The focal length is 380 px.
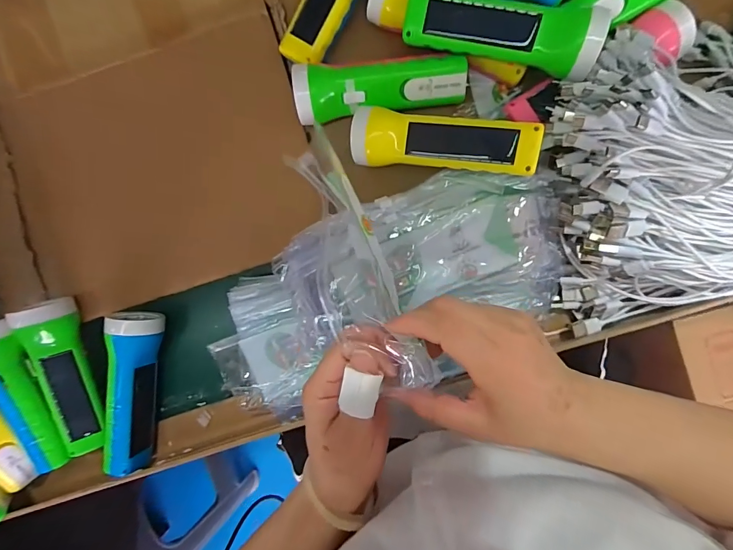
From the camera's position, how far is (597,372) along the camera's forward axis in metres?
0.494

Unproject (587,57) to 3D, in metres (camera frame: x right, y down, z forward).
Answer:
(0.176, -0.174, 0.303)

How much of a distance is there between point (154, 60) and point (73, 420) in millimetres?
383

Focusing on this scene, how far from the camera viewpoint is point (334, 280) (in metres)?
0.363

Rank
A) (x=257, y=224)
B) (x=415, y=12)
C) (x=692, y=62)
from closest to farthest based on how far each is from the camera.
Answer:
(x=415, y=12)
(x=692, y=62)
(x=257, y=224)

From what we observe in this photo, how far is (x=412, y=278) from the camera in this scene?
0.367 m

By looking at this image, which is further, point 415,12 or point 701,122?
point 415,12

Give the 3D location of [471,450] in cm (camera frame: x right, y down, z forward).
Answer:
(8.3, 13.8, 29.9)

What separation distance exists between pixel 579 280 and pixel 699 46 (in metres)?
0.252

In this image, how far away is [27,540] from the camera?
594 mm

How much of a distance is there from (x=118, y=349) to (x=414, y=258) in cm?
31.3

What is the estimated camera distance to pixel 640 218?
0.993 ft

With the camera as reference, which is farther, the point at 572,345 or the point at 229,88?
the point at 229,88

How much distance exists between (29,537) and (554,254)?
2.830ft

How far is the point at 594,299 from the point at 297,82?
13.77 inches

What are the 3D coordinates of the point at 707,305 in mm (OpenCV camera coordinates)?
(313, 28, 348)

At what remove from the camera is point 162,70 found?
39.8 centimetres

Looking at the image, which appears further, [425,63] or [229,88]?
[229,88]

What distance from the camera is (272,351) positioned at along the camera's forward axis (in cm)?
38.6

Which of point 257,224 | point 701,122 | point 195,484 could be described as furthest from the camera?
point 195,484

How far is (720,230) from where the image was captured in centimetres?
30.9

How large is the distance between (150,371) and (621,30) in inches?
21.85

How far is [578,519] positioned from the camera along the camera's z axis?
0.232m
